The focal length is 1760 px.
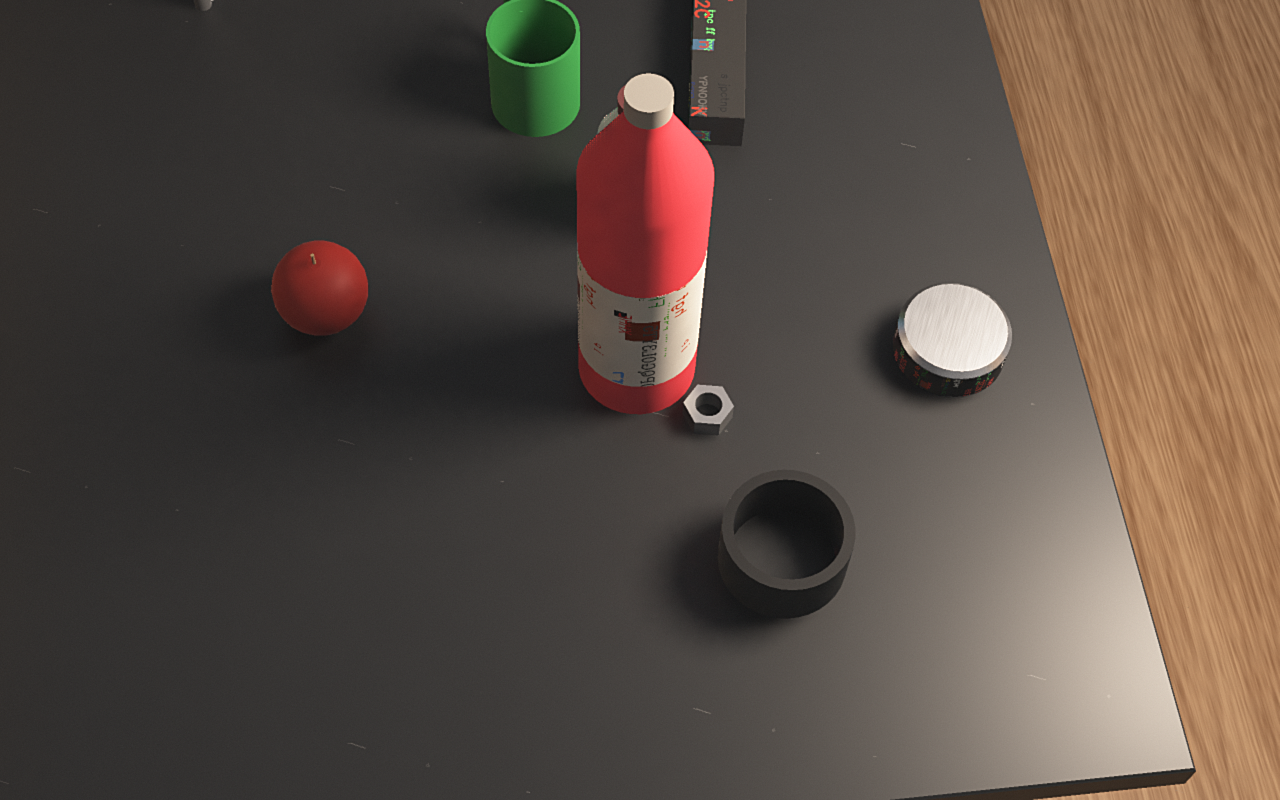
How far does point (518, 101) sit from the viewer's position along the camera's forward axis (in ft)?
4.586

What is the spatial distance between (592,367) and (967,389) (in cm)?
27.9

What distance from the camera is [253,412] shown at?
1296mm

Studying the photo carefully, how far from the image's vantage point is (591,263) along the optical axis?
1.164 m

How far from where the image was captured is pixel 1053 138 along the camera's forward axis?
244.2cm

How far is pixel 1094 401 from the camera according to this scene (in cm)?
222.8

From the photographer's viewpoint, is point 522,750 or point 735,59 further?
point 735,59

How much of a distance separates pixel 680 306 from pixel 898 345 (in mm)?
205

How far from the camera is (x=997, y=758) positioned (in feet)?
3.861

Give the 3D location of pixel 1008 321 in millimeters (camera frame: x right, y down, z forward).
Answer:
(275, -59, 1315)

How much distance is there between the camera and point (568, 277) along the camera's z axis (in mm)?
1364

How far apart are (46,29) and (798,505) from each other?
0.756 m

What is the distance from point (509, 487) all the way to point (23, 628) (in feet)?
1.139

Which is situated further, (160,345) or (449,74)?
(449,74)

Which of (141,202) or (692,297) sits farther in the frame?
(141,202)

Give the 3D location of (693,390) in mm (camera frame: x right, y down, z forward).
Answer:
(39, -7, 1296)

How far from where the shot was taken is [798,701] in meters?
1.194
